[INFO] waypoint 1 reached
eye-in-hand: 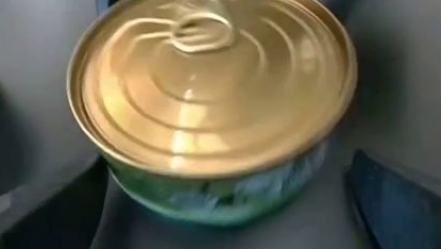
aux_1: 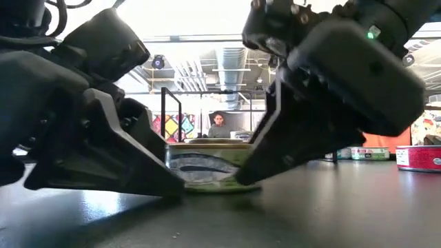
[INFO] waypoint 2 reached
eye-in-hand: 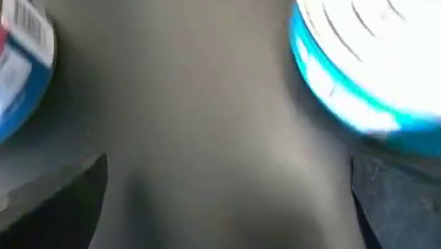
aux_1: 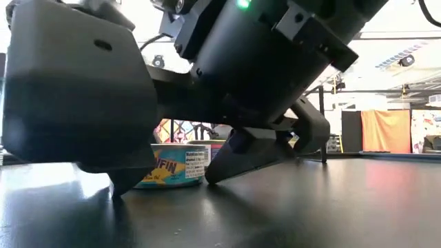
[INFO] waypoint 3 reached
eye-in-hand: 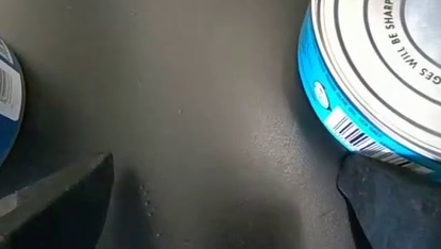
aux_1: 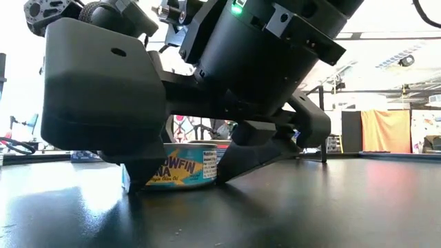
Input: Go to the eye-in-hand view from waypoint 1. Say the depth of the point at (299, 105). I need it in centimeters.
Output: 8.4 cm
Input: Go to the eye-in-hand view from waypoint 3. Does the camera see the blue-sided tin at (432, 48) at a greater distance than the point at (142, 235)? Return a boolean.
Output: false
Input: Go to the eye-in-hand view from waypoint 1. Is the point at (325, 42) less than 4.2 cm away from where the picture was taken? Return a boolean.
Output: false
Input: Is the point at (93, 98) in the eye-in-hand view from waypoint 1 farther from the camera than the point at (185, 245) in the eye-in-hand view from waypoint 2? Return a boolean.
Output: false
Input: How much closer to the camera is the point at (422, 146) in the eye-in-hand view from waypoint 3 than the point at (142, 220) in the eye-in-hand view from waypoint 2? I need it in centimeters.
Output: 3.1 cm
